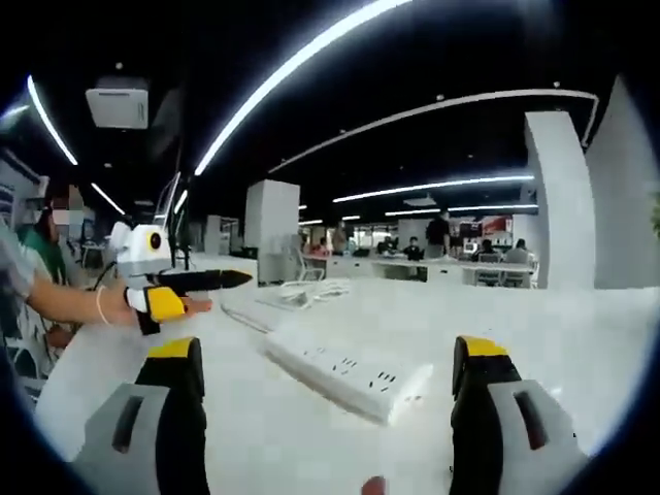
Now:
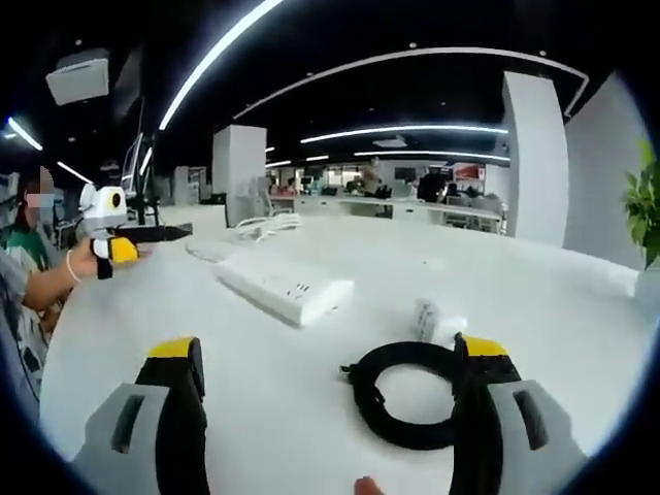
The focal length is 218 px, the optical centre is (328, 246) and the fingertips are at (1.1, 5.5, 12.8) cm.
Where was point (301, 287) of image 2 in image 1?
[386, 377]
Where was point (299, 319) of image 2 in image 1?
[385, 415]
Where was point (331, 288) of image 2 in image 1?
[415, 376]
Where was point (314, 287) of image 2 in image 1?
[399, 376]
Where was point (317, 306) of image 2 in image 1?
[401, 398]
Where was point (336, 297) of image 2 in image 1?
[419, 386]
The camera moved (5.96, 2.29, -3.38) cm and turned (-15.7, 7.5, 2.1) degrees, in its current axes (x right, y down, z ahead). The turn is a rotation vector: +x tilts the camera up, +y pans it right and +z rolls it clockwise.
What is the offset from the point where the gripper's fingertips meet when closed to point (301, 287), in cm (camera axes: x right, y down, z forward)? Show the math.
Same point in image 1: (386, 377)
Lens distortion: too large to triangulate
Depth: about 23.3 cm
Right of the camera = (x - centre x) * depth / focal length = (301 - 328) * 23.3 / 218 = -2.9 cm
Down from the camera = (y - centre y) * depth / focal length = (287 - 246) * 23.3 / 218 = 4.4 cm
Offset = (right, down, depth) - fingertips = (-2.9, 4.4, 23.3) - (1.1, 5.5, 12.8) = (-4.0, -1.1, 10.5) cm
Is that point where the fingertips would close? no
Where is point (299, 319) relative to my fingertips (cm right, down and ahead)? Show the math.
Same point in image 1: (385, 415)
Lens distortion: too large to triangulate
Depth: about 20.7 cm
Right of the camera: about -2.8 cm
Down from the camera: about 7.2 cm
Offset = (right, down, depth) - fingertips = (-2.8, 7.2, 20.7) - (1.1, 5.5, 12.8) = (-3.9, 1.7, 7.9) cm
Is that point where the fingertips would close? no
